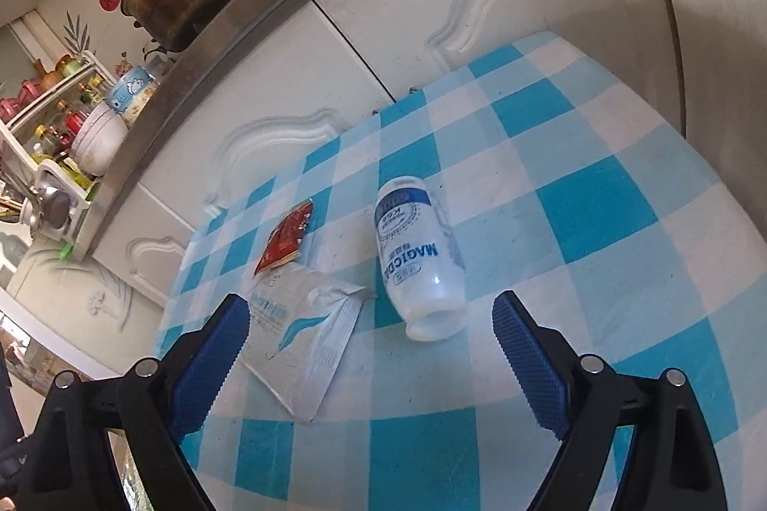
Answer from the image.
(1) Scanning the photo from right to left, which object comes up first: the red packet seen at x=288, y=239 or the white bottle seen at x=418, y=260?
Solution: the white bottle
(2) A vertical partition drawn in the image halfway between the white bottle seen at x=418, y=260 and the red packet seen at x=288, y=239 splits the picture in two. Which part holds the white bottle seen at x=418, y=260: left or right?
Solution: right
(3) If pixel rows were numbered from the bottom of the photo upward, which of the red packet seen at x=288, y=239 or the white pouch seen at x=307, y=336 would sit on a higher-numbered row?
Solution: the red packet
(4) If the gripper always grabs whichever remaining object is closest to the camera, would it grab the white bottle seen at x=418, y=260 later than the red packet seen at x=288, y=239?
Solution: no
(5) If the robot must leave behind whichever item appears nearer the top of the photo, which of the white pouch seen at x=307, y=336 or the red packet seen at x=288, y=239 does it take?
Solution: the white pouch
